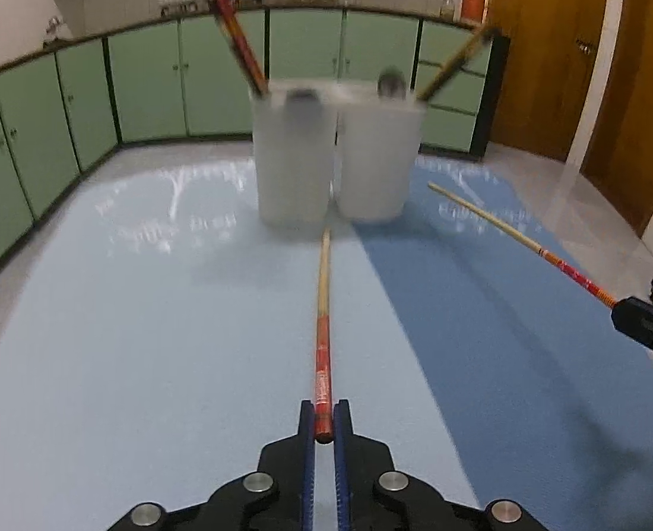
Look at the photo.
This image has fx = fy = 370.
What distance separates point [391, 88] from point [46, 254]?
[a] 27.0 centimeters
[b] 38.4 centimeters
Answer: b
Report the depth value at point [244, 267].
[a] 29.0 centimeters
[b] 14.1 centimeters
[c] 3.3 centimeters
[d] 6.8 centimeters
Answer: a
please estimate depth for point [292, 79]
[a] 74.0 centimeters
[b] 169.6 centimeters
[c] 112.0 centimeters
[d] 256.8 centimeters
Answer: b
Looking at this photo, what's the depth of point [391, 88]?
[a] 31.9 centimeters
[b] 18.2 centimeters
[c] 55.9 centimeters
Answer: a
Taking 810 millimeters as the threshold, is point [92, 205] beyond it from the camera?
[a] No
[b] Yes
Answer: a
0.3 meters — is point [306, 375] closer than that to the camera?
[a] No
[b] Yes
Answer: b
